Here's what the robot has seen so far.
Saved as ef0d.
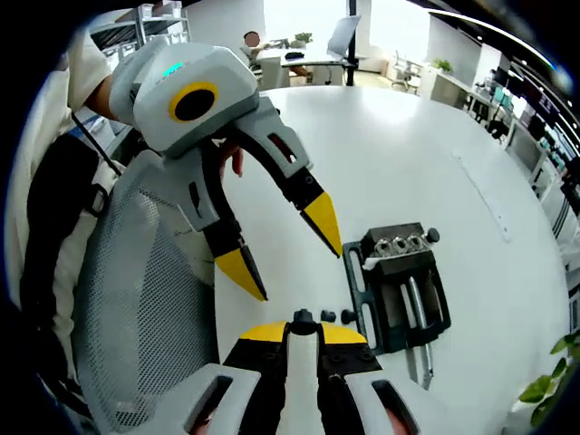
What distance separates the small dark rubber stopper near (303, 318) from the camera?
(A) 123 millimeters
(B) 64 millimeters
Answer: (A) 123 millimeters
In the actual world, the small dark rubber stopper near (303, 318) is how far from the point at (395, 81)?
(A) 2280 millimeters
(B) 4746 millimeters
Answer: (B) 4746 millimeters
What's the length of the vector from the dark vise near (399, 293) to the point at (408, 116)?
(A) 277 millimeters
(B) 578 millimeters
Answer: (B) 578 millimeters
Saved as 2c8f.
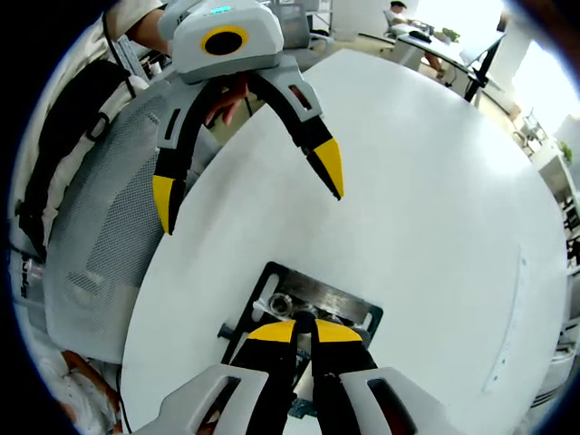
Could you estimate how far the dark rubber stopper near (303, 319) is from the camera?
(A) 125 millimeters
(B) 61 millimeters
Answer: (A) 125 millimeters
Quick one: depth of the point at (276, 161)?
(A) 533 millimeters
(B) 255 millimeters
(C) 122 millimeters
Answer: (B) 255 millimeters
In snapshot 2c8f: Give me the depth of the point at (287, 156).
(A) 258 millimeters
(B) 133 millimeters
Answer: (A) 258 millimeters
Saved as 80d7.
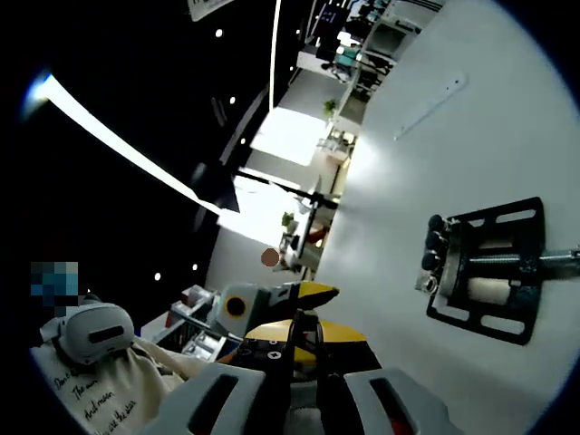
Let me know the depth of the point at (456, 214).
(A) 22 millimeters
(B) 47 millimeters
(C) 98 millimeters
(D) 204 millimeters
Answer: (D) 204 millimeters
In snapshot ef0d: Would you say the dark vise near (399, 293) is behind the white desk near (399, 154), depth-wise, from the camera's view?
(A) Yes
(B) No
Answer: (B) No
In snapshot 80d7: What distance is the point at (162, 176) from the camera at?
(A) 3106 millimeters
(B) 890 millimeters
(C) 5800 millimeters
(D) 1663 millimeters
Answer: (D) 1663 millimeters
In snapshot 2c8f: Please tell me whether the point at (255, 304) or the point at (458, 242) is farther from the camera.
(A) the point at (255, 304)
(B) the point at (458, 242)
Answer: (B) the point at (458, 242)
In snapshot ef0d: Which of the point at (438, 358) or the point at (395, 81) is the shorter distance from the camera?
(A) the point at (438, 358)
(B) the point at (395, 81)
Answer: (A) the point at (438, 358)
